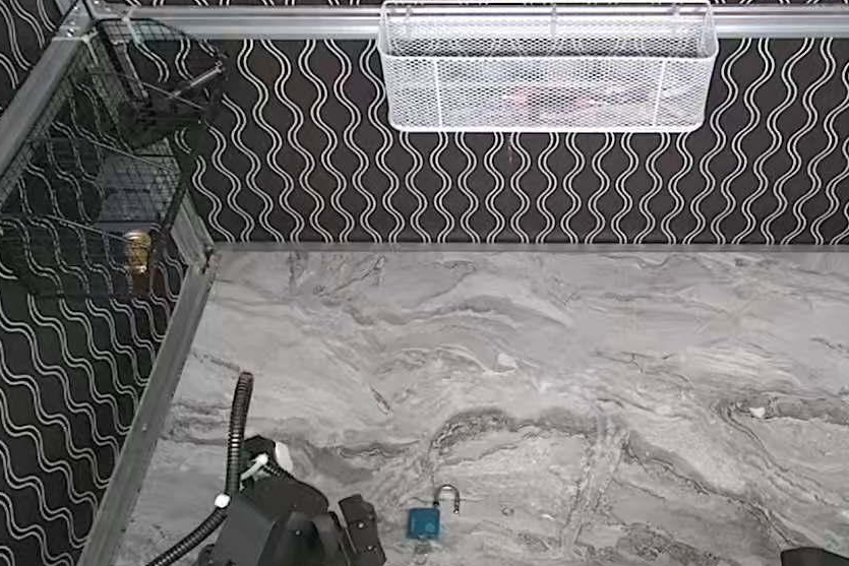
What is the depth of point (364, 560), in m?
0.66
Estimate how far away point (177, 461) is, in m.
0.99
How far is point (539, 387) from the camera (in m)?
1.06
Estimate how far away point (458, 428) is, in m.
1.02
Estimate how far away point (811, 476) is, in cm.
97.7
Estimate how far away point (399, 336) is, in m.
1.12
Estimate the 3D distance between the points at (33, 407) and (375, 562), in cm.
47.7
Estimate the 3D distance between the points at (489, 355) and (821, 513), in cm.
48.4
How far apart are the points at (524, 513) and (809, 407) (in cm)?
42.1
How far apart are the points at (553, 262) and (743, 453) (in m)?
0.42
